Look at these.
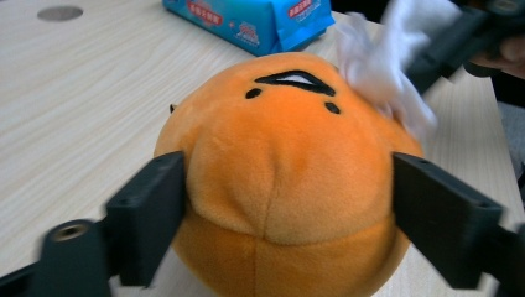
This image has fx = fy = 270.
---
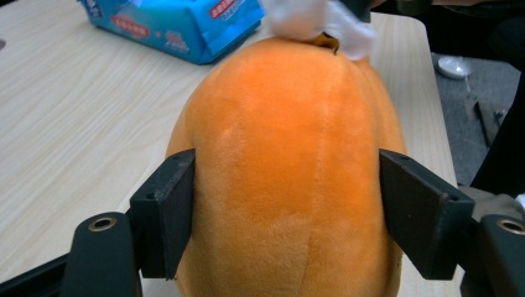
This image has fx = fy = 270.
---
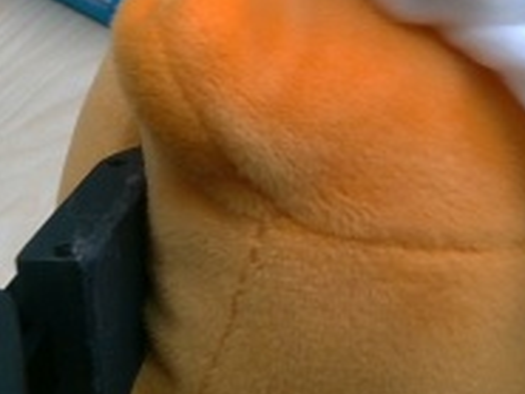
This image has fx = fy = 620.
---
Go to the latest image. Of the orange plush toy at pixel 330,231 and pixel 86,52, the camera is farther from pixel 86,52.
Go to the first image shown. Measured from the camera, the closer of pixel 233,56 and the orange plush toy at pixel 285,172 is the orange plush toy at pixel 285,172.
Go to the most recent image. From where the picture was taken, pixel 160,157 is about 7 centimetres away.
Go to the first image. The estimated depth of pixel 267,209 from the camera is 7 centimetres.
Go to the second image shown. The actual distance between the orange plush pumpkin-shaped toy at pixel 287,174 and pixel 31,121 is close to 27 centimetres.
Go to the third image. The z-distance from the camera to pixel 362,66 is 7 centimetres.
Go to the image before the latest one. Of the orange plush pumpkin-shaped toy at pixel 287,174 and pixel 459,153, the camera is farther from pixel 459,153.
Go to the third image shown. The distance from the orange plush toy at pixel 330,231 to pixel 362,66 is 2 centimetres.
